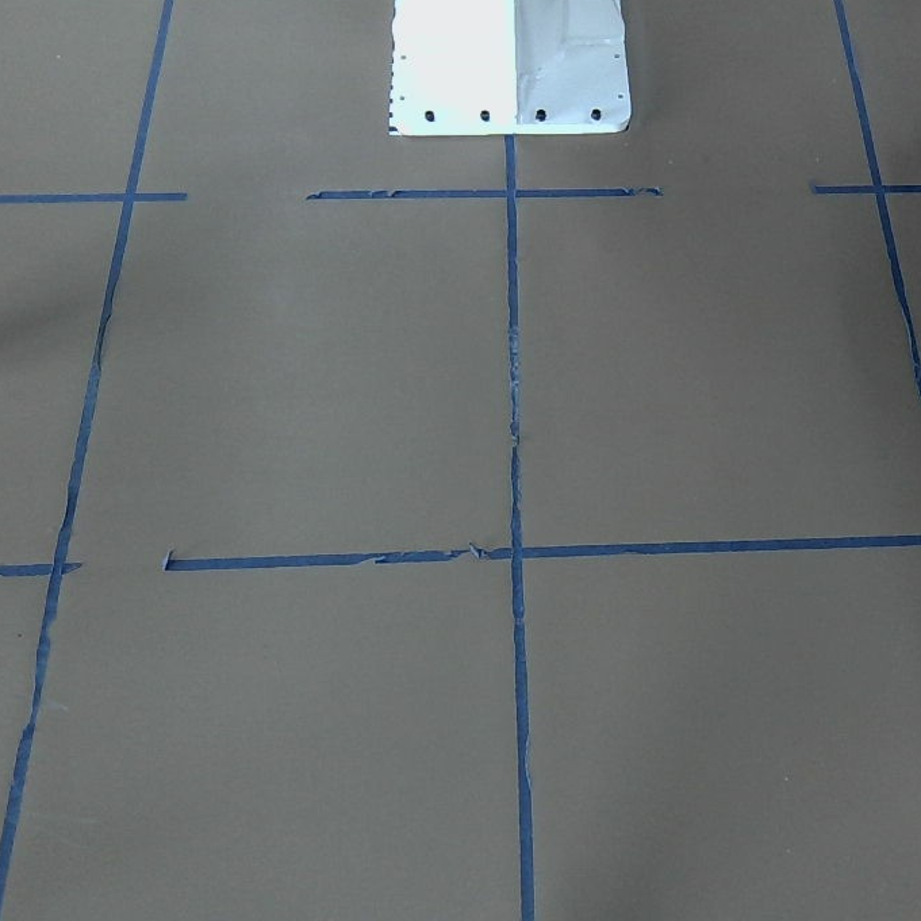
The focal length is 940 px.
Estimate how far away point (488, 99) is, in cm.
102.4
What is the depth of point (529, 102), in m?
1.02
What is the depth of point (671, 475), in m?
0.87
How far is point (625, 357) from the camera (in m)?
0.92
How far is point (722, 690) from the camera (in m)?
0.79
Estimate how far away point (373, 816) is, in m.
0.74
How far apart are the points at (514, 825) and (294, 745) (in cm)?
18.9
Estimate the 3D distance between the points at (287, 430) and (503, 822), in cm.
40.1
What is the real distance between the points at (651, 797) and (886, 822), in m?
0.19
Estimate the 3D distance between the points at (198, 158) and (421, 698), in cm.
62.1
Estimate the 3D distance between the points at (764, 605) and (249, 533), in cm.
45.8
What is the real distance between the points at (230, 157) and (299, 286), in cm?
18.8
